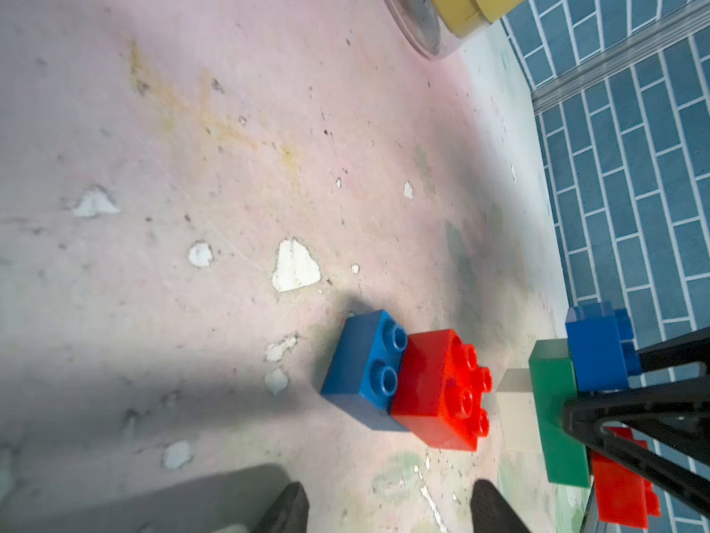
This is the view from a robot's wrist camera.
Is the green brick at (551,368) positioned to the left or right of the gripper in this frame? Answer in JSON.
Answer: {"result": "right"}
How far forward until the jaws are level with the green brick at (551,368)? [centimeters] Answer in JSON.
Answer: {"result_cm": 6.3}
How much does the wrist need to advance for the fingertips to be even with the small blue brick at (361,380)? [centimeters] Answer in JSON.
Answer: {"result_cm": 1.8}
